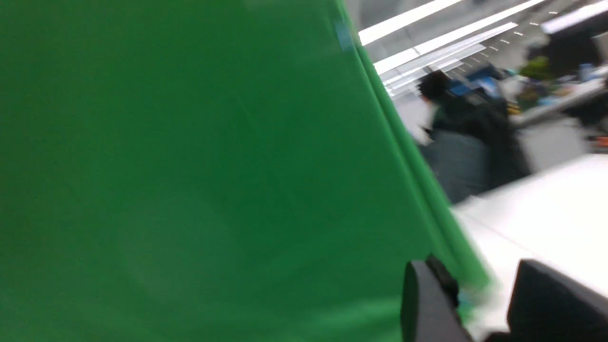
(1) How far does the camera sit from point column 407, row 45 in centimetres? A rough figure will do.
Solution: approx. 689 cm
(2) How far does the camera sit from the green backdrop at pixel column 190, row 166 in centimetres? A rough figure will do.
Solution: approx. 71 cm
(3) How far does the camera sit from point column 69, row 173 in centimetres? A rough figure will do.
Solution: approx. 74 cm
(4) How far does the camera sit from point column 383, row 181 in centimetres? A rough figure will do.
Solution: approx. 67 cm
